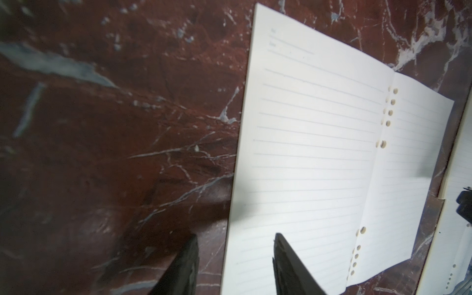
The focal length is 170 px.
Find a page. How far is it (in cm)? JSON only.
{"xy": [417, 109], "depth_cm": 18.3}
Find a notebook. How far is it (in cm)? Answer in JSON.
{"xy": [343, 125], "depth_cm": 13.8}
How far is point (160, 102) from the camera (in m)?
0.08
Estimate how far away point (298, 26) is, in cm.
10.5
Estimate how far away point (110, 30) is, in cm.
6.9
